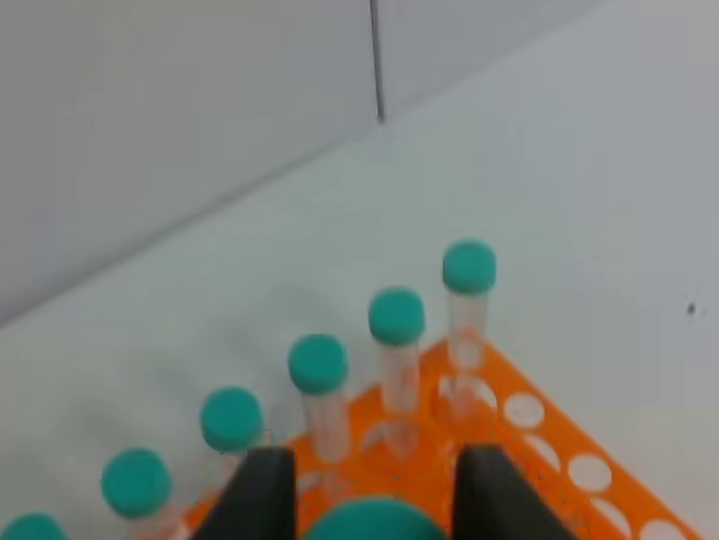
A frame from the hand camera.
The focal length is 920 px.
Input: I'd like to know which is nearer the camera: the surface at (111, 46) or the surface at (427, 119).
Output: surface at (111, 46)
Input: I'd like to know which is nearer the camera: the surface at (103, 436) or the surface at (329, 185).
Output: surface at (103, 436)
Input: What's the distance to the surface at (88, 326) from the camera position (cm)? Number only.
Output: 48.5
Input: Tell me the distance between the camera and the surface at (639, 178). [cm] Number only.
Output: 54.8
Input: So how far away from us is the surface at (386, 193) in this picture (cm)? Number only.
Output: 54.8
Input: dist the surface at (639, 178) to the surface at (111, 46) (cm)? Number only.
Output: 30.8
